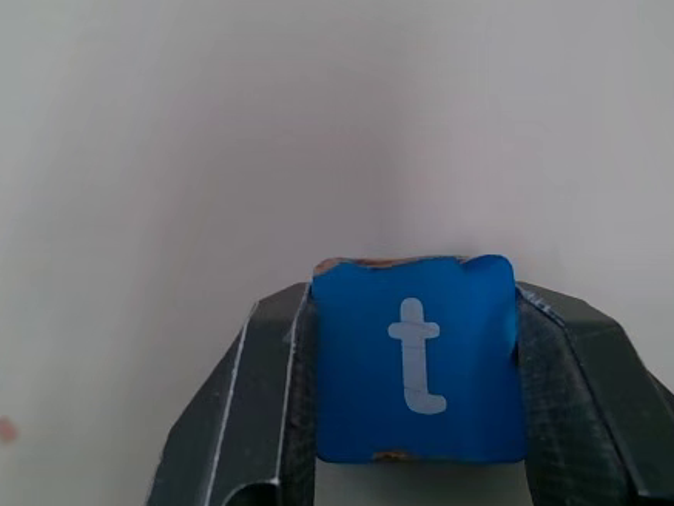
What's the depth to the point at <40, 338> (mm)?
107 mm
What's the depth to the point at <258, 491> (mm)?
60 mm
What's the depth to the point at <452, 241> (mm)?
119 mm
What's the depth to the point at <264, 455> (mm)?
62 mm
